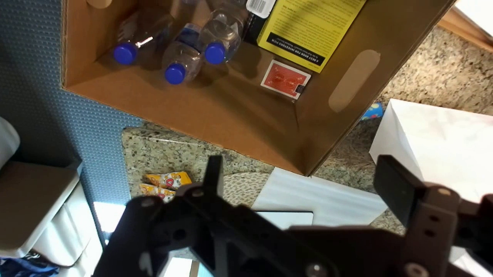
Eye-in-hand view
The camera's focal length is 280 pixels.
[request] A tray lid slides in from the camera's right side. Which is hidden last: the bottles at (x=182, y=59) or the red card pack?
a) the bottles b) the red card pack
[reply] a) the bottles
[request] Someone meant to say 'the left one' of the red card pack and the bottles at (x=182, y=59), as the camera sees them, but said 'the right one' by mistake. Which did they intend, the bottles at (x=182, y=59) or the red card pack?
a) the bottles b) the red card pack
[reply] a) the bottles
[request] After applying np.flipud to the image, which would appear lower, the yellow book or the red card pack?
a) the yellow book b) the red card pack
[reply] a) the yellow book
